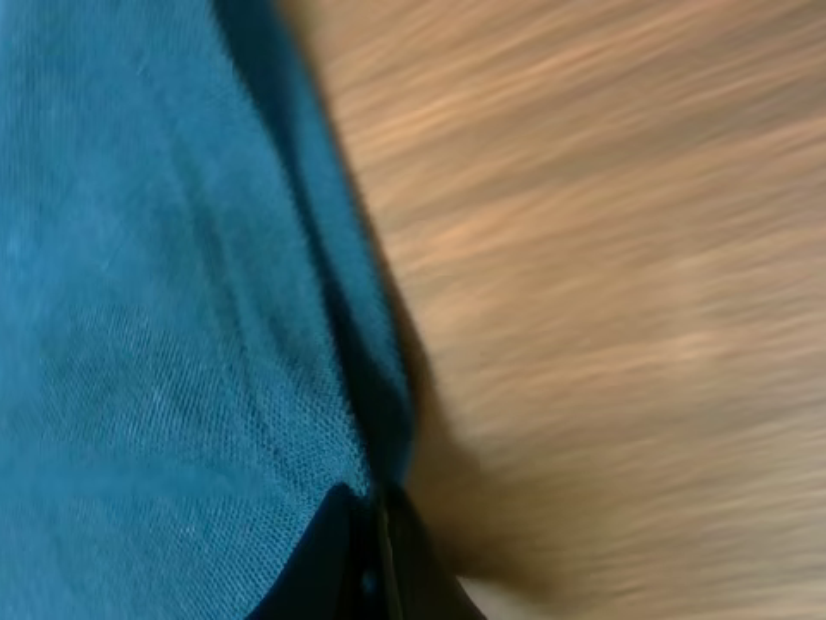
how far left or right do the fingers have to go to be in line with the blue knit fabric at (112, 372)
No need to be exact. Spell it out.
Five centimetres left
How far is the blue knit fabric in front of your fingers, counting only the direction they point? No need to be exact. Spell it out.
Three centimetres
